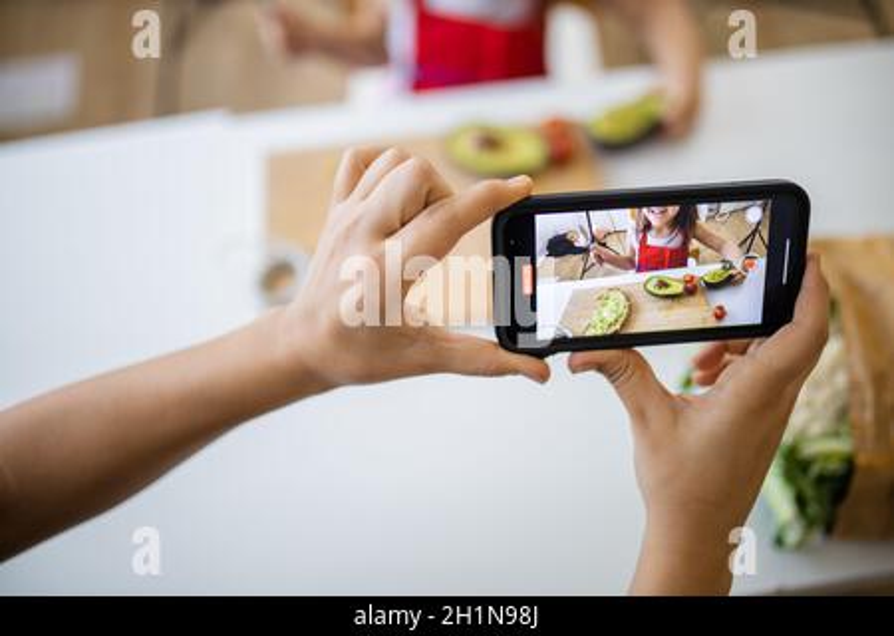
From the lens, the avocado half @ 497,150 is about 98.5 cm away.
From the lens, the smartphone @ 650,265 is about 67.2 cm away.
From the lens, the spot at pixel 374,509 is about 81.7 cm away.
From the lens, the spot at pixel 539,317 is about 68.6 cm away.
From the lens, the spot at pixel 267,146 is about 102.3 cm away.
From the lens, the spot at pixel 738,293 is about 68.8 cm away.
